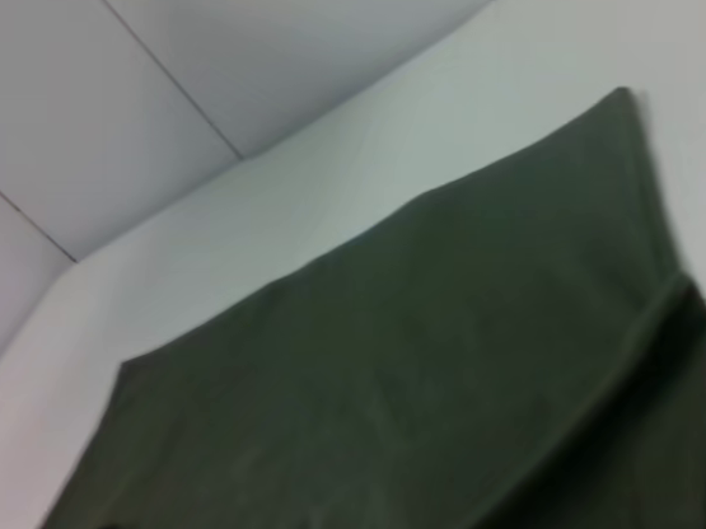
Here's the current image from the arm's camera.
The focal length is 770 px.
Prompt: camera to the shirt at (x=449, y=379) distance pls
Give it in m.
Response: approx. 0.433 m

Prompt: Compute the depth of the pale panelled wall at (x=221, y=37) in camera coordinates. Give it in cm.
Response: approx. 94.0 cm

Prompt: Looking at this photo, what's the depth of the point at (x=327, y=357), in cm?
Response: approx. 53.6 cm

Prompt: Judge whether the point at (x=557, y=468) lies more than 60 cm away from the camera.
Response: nope

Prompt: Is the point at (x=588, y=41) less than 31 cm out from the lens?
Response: nope

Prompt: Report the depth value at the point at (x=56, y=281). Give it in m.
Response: approx. 1.227 m

